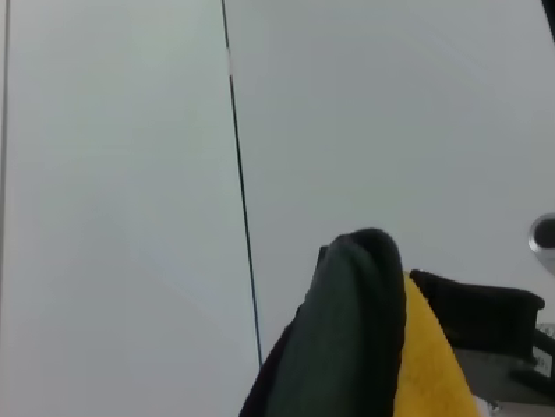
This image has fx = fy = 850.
Prompt: The point at [322, 219] is how far from the camera?
[A] 0.97 m [B] 0.32 m [C] 0.19 m [D] 0.56 m
Response: [A]

Prompt: Measured from the camera, is the point at [216, 207] farther than the point at [254, 31]?
[A] No [B] Yes
Response: [A]

Prompt: Let me know whether the point at [115, 144] is farther from the camera than 1.1 m.
[A] Yes [B] No
Response: [B]

